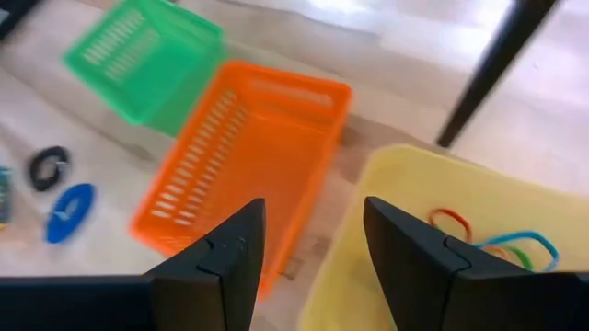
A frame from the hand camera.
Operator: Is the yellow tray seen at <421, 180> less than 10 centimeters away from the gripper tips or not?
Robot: No
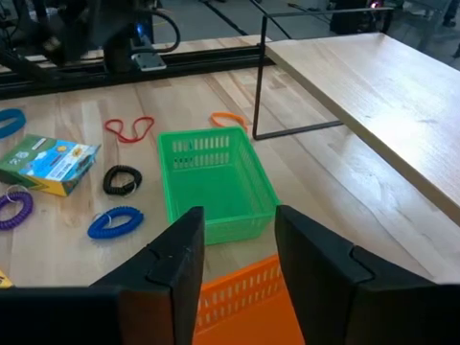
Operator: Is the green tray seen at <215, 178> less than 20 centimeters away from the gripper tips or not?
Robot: No
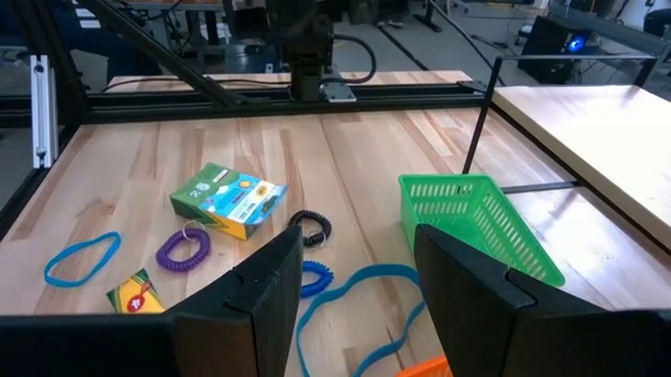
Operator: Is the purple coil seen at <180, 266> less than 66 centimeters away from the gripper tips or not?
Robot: Yes
